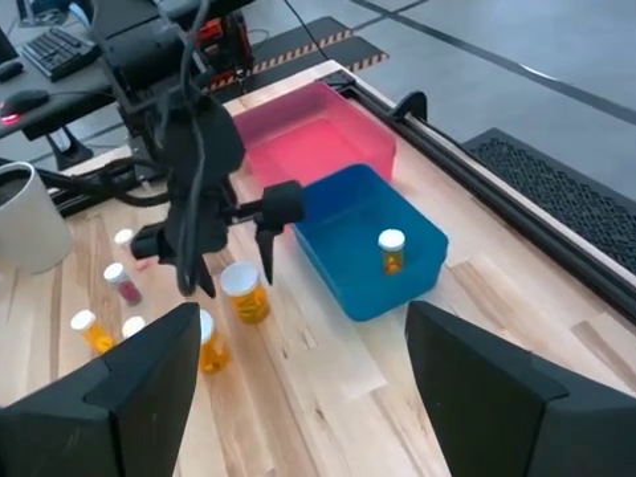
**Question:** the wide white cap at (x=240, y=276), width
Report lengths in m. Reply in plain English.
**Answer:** Side to side, the width of the wide white cap at (x=240, y=276) is about 0.044 meters.

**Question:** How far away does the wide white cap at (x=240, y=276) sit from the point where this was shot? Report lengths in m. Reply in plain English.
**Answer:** The depth of the wide white cap at (x=240, y=276) is 0.486 meters.

